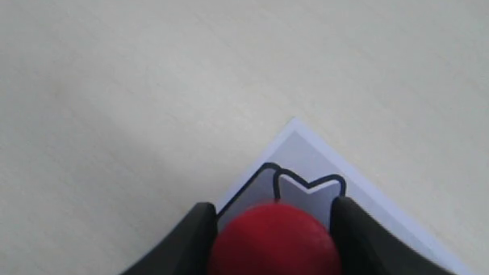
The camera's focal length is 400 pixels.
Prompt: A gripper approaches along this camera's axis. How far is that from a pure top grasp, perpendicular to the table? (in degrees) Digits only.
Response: 7

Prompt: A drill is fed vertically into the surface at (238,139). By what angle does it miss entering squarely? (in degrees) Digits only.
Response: 0

